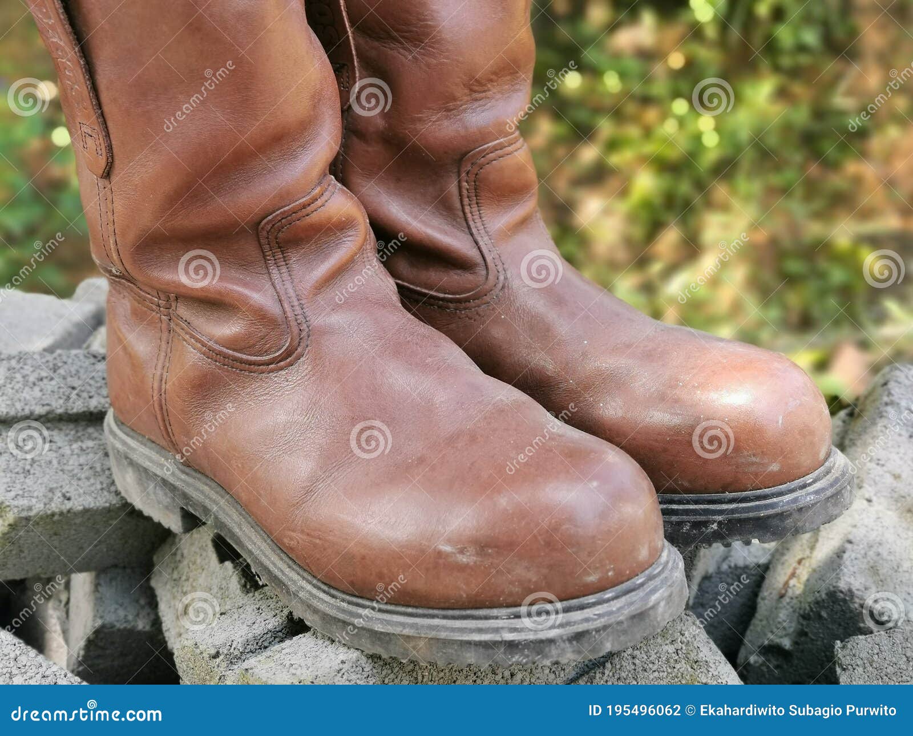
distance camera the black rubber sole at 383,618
0.700 m
